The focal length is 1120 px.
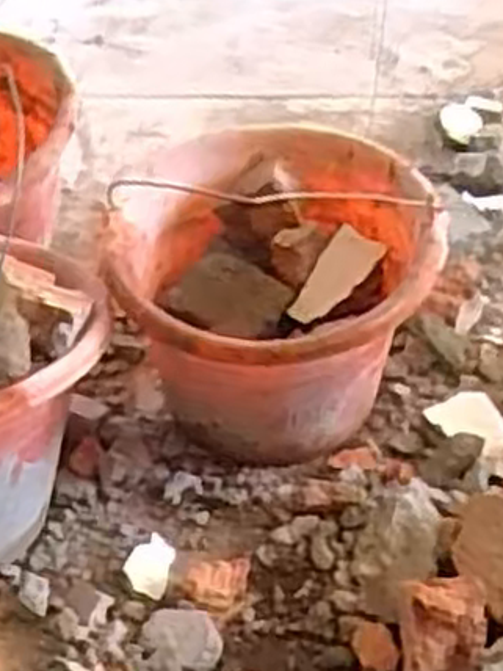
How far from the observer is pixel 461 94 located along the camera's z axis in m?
1.186

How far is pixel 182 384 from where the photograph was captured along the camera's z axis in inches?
28.85

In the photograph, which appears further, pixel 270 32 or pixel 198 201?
pixel 270 32

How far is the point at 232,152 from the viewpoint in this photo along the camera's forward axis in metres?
0.838

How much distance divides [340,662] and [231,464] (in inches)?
7.49

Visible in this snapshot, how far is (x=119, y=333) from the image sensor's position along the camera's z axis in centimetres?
90.5

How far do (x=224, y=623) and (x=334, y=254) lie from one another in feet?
0.945

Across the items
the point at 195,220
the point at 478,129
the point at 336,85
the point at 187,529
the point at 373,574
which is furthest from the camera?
the point at 336,85

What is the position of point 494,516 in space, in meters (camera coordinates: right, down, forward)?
(0.147, 0.110, 0.673)

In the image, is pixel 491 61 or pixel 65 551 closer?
pixel 65 551

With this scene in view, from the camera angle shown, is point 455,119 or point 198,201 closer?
point 198,201

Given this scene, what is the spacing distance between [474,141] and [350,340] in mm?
484

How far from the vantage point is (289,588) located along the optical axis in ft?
2.330

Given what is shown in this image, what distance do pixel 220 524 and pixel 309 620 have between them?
10.4 centimetres

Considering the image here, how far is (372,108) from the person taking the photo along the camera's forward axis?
1198 mm

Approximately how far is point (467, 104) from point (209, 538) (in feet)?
1.966

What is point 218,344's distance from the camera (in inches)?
26.33

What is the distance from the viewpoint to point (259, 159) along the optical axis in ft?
2.752

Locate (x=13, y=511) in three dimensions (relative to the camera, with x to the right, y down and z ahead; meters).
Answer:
(-0.154, 0.114, 0.713)

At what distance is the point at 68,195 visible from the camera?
110.1cm

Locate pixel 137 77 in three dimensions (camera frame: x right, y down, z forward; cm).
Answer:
(-13.7, -30.6, 134.9)

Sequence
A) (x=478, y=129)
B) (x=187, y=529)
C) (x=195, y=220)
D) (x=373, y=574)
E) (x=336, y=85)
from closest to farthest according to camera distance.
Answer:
(x=373, y=574) → (x=187, y=529) → (x=195, y=220) → (x=478, y=129) → (x=336, y=85)

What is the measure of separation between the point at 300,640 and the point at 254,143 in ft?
1.194
